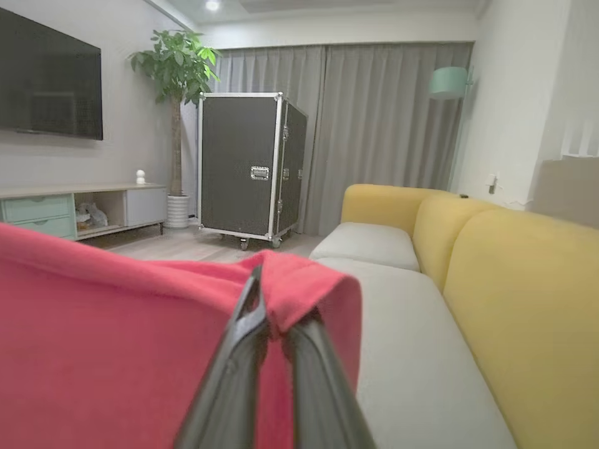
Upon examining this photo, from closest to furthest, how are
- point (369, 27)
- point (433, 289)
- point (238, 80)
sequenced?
1. point (433, 289)
2. point (369, 27)
3. point (238, 80)

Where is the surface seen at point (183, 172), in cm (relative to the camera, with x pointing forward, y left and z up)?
(348.0, 133.6, 59.9)

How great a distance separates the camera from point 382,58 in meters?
3.33

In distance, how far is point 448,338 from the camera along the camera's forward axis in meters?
0.83

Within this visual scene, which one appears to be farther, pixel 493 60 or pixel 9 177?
pixel 493 60

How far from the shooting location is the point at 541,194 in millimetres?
1391

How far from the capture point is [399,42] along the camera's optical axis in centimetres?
327.0

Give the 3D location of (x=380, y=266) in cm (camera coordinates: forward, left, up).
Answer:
(139.5, -36.1, -19.0)

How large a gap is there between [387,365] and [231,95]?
2.42 meters

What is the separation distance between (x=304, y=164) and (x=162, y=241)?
1.76 metres

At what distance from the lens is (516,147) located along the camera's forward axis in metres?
1.70

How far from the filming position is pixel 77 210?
2.29 m

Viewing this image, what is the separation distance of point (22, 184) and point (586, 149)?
123.92 inches

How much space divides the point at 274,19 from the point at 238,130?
5.659 feet

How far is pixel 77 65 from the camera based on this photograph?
7.144ft

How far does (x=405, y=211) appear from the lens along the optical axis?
2.57 m

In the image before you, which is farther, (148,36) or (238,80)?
(238,80)

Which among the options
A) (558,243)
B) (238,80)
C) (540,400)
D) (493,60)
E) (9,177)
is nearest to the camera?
(540,400)

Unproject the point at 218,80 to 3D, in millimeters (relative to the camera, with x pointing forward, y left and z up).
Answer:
(3499, 917, 1619)

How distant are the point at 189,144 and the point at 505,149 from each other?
307.0cm

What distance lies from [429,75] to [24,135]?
3524 millimetres

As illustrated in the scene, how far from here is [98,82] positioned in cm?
236.7

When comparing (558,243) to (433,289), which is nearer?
(558,243)
